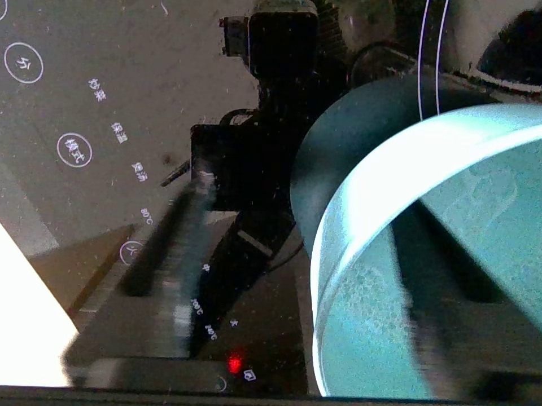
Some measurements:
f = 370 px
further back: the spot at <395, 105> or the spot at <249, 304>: the spot at <249, 304>
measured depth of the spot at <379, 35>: 11.8 cm
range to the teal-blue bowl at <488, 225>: 14.3 cm
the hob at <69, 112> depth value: 12.5 cm
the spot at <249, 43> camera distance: 11.7 cm
